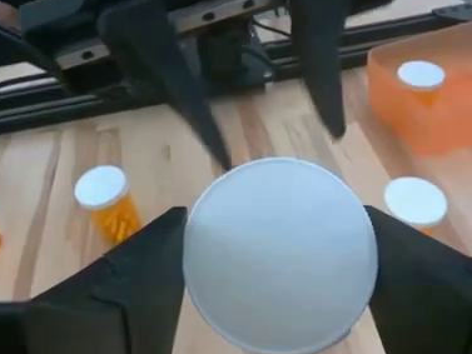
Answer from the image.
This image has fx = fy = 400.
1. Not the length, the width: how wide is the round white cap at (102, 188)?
4.4 cm, roughly.
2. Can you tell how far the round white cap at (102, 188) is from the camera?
I'd say 34.9 cm.
